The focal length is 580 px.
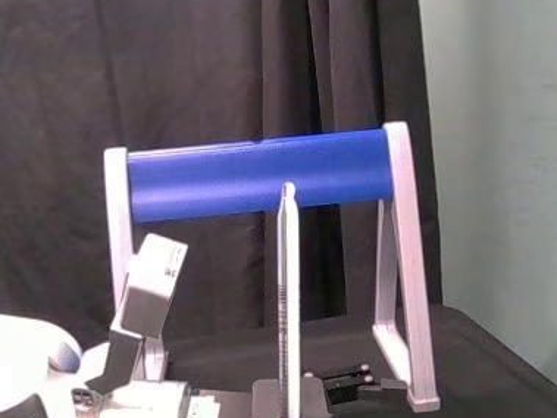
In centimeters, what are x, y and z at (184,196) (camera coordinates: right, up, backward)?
(-9.1, 1.2, -55.6)

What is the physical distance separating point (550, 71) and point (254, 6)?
53.8 centimetres

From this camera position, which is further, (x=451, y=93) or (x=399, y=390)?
(x=451, y=93)

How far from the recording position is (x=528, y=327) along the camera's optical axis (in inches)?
44.74

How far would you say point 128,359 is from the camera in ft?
1.086

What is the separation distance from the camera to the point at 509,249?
115.5cm

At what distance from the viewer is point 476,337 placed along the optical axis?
28.22 inches

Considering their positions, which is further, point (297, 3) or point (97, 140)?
point (97, 140)

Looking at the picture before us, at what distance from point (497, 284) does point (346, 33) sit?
0.646 m

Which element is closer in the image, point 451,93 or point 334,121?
point 334,121

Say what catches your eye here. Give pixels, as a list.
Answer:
- thermometer (282, 326)

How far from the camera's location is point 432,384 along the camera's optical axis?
1.900 ft

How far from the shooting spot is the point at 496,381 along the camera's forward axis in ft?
2.030

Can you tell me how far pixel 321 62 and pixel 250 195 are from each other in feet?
1.678

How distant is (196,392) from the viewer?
0.395 m

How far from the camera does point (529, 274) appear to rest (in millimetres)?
1101

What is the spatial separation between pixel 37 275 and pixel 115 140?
0.386 metres

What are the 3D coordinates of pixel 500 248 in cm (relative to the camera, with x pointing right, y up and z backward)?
(44.4, -7.7, -118.4)
